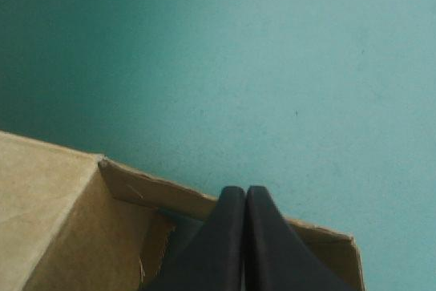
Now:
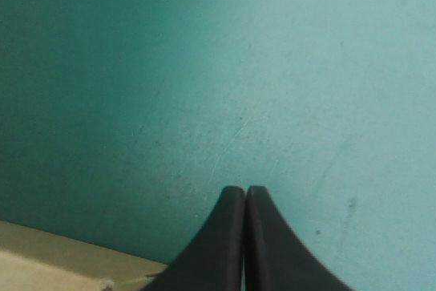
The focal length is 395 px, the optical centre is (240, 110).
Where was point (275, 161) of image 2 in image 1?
hidden
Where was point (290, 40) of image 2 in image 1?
[240, 111]
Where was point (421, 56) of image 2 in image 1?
[371, 130]
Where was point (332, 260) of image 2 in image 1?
out of view
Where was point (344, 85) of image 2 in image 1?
[294, 160]
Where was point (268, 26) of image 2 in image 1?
[218, 96]
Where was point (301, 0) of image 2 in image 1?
[252, 69]
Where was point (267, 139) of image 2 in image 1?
hidden
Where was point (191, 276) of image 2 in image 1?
on the gripper
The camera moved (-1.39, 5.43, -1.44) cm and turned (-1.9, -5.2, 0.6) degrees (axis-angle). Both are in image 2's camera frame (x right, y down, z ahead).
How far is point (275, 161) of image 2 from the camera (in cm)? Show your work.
Same point in image 1: hidden, so can't triangulate
Depth ≈ 34.7 cm
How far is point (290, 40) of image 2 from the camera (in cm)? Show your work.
Same point in image 1: (240, 111)
Lens distortion: small
Corrected for the turn = (240, 111) rotated by (1.9, 5.2, -0.6) degrees = (276, 98)
Shift in y = 98 - 40 = 58 px
Pixels from centre = 98 - 110 = -12 px
Depth = (focal length · move down - pixels from centre · move ahead) / shift = (395 · 5.43 - (-12) · (-1.44)) / 58 = (2144.85 - 17.28) / 58 = 2127.57 / 58 = 36.7 cm
